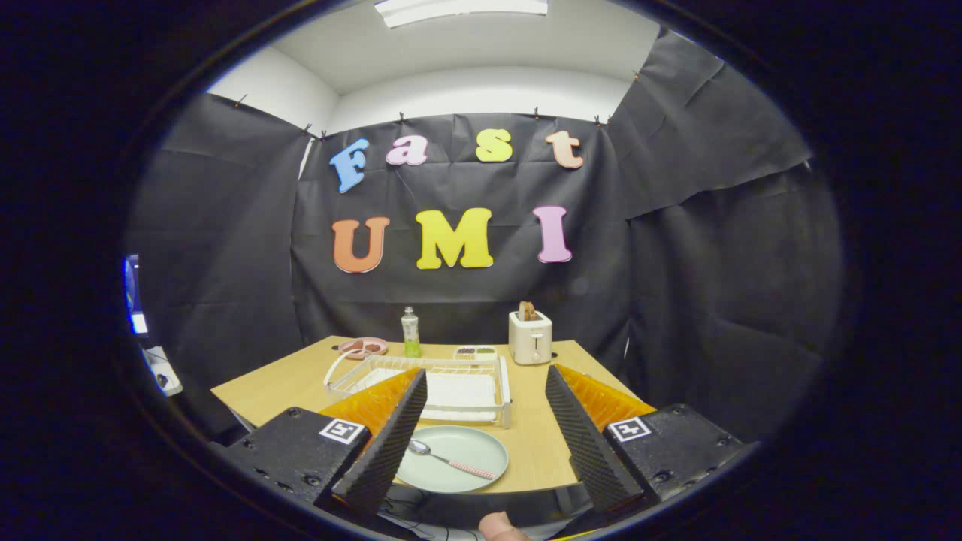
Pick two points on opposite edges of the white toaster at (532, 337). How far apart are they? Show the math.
Actual span ≈ 13.5 cm
Opposite edges: (509, 338), (551, 337)
Apparent span = √((551 - 509)² + (338 - 337)²) = 42 px
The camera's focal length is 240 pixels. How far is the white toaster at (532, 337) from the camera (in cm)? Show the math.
Depth = focal length · actual span / apparent span = 240 · 13.5 / 42 = 77.1 cm
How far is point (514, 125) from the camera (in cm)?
109.7
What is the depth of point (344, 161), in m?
1.026
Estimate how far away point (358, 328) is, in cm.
104.5
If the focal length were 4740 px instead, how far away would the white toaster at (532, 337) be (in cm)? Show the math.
Depth = focal length · actual span / apparent span = 4740 · 13.5 / 42 = 1523.6 cm
